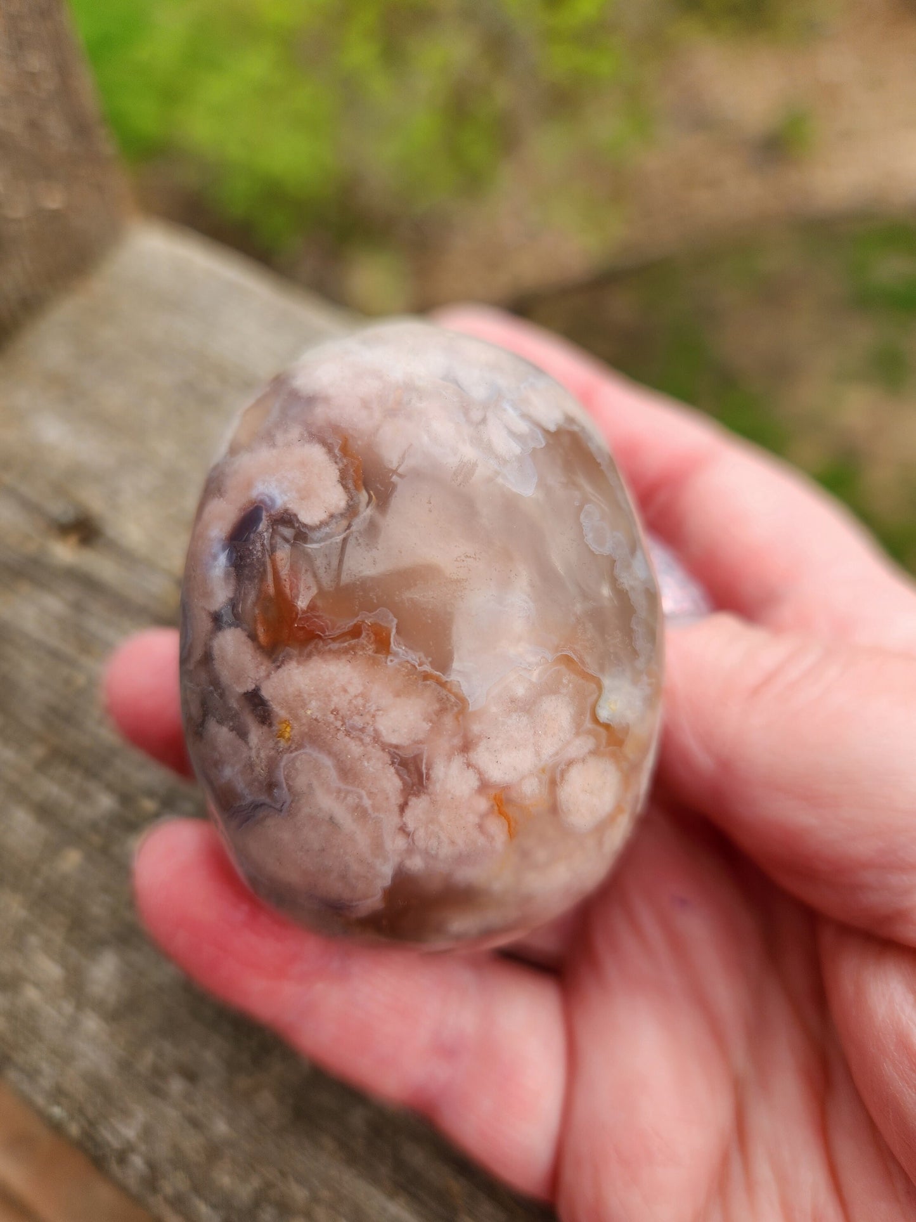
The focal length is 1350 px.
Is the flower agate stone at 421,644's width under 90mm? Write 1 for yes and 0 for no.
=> 1
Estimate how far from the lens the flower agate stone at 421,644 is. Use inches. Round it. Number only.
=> 5
